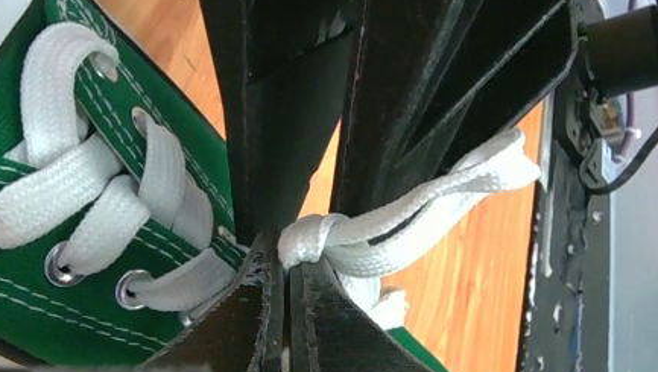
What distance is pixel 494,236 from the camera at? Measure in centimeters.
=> ~38 centimeters
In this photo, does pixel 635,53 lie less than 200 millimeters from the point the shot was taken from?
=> no
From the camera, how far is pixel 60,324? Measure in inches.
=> ~5 inches
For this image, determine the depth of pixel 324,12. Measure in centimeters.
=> ~15 centimeters
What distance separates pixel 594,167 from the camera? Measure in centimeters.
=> ~52 centimeters
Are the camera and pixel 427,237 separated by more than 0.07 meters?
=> yes
